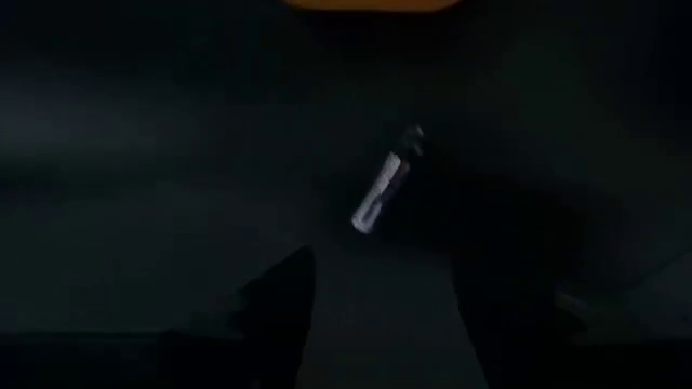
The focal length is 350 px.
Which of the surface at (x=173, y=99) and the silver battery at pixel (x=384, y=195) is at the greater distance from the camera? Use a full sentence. When the surface at (x=173, y=99) and the silver battery at pixel (x=384, y=195) are compared by camera distance, the farther is the surface at (x=173, y=99).
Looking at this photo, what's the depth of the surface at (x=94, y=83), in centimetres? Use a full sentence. Measured from the camera, the surface at (x=94, y=83) is 18.0 cm away.
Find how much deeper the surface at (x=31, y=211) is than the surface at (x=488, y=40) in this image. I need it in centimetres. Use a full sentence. With the surface at (x=488, y=40) set to zero depth, the surface at (x=31, y=211) sits at 8.2 cm.
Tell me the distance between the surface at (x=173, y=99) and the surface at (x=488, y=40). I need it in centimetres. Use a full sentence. The Euclidean distance from the surface at (x=173, y=99) to the surface at (x=488, y=40) measures 14.0 cm.
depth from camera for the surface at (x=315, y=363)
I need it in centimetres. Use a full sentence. In camera coordinates, the surface at (x=315, y=363) has a depth of 16.1 cm.
